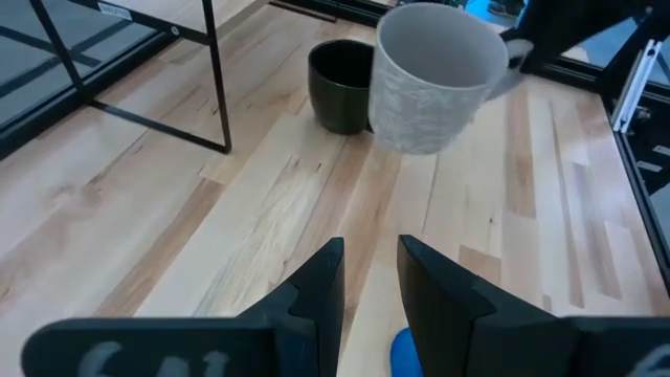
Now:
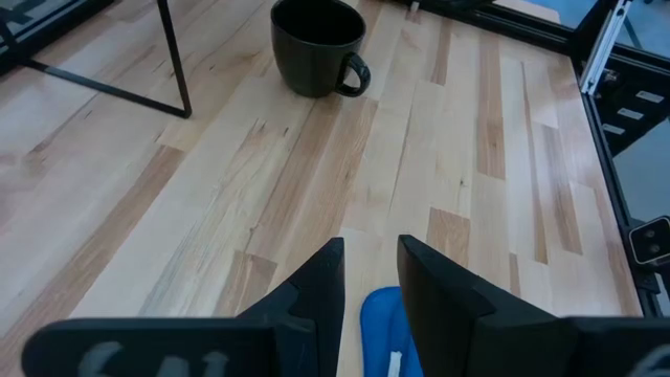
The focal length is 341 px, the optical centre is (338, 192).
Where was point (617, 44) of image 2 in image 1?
[649, 82]
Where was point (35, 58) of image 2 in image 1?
[97, 98]
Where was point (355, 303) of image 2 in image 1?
[386, 340]
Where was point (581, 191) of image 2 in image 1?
[617, 231]
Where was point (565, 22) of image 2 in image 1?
[594, 61]
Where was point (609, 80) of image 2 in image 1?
[643, 117]
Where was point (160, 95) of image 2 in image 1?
[203, 132]
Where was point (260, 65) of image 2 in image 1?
[295, 104]
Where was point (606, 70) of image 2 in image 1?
[639, 108]
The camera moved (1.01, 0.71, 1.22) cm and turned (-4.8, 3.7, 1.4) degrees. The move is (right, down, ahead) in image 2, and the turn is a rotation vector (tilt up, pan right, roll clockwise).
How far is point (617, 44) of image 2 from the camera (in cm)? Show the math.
Match in image 1: (649, 82)
Lens distortion: small
Without the rotation = (649, 82) rotated by (4.8, -3.7, -1.4) degrees = (617, 49)
Shift in y = 49 - 44 = 5 px, too small to triangulate
Depth by eye ~ 61.9 cm
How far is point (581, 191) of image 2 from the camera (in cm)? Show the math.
Match in image 1: (617, 231)
Lens distortion: small
Without the rotation = (617, 231) rotated by (4.8, -3.7, -1.4) degrees = (581, 195)
Shift in y = 195 - 191 = 4 px, too small to triangulate
Depth by eye ~ 43.1 cm
